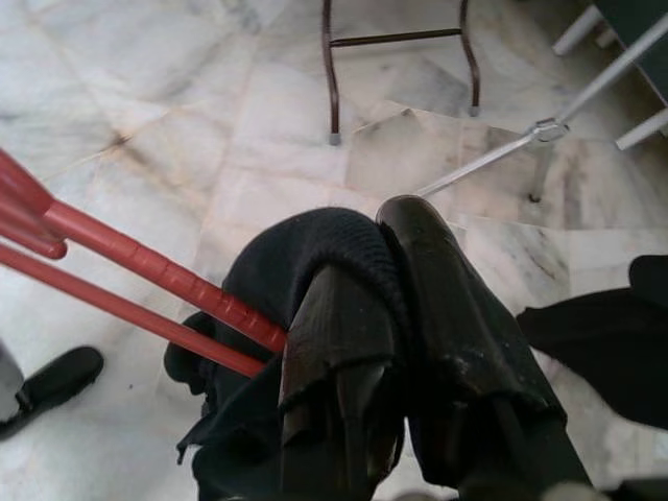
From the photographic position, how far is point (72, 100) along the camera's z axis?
0.86 meters

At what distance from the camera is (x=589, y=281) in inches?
41.37

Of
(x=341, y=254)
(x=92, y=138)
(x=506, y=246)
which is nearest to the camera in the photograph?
(x=341, y=254)

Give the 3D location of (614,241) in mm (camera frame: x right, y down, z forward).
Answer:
(762, -14, 1125)

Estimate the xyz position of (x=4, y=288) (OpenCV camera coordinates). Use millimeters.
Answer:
(-557, 71, 707)

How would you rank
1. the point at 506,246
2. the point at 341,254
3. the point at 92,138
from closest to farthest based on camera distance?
1. the point at 341,254
2. the point at 92,138
3. the point at 506,246

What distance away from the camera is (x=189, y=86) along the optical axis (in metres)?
0.94

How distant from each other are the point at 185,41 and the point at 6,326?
2.302 feet

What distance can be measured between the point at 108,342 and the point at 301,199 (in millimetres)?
461

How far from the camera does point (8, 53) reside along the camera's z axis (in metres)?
0.86

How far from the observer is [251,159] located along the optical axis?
3.016 feet

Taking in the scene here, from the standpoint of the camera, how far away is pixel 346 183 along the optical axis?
3.140 feet

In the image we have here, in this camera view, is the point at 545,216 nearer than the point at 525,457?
No

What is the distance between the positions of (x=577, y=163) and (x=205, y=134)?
102.9 centimetres

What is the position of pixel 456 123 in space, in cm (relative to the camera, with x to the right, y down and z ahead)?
(33.1, -33.0, 111.9)

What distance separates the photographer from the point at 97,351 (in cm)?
70.3

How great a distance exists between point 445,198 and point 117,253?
923 millimetres

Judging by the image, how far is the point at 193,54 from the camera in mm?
968

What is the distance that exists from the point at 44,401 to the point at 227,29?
0.87 m

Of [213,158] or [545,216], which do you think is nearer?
[213,158]

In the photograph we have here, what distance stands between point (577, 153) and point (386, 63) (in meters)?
0.62

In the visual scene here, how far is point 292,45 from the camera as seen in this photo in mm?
1051

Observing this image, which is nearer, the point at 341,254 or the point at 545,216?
the point at 341,254
